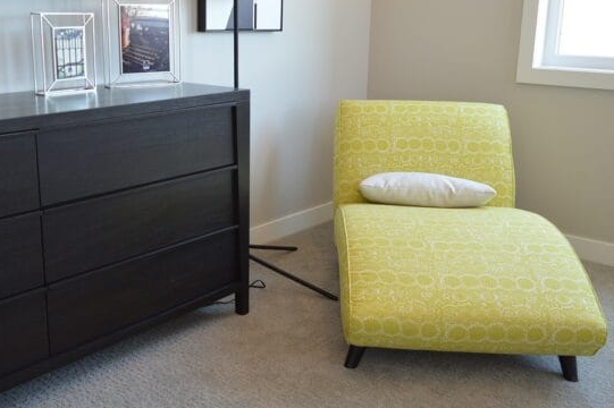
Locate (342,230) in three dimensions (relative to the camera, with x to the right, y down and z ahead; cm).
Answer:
(13, 10, 254)

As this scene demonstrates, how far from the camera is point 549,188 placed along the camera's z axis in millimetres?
3335

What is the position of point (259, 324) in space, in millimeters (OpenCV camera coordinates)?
(-178, 447, 2482)

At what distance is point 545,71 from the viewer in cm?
321

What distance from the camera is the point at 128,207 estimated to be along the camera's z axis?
80.1 inches

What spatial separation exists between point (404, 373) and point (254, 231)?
49.7 inches

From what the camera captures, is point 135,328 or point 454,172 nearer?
point 135,328

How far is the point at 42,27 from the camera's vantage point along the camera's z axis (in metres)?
2.17

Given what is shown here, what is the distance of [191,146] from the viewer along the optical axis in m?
2.19

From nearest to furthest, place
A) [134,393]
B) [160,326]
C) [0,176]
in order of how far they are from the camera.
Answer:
[0,176] < [134,393] < [160,326]

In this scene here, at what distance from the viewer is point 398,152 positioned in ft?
9.63

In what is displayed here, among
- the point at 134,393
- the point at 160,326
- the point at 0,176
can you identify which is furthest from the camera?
the point at 160,326

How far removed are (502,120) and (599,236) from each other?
2.51 feet

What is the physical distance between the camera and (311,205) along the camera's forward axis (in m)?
3.61

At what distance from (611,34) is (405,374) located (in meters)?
1.96

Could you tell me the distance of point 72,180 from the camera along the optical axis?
186 cm

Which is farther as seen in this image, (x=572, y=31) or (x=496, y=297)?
(x=572, y=31)

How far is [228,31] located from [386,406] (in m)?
1.70

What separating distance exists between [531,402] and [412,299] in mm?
464

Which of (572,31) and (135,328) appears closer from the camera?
(135,328)

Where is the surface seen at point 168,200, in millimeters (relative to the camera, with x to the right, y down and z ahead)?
(-456, -13, 2162)

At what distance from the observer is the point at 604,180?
3.17 m

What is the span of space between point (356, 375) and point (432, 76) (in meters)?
1.95
